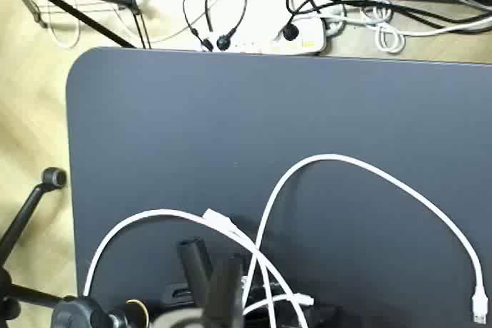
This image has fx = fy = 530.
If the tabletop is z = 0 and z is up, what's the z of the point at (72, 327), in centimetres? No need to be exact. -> 13 centimeters
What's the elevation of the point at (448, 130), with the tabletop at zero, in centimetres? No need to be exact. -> 0 centimeters
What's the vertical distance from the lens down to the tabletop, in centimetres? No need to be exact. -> 53 centimeters
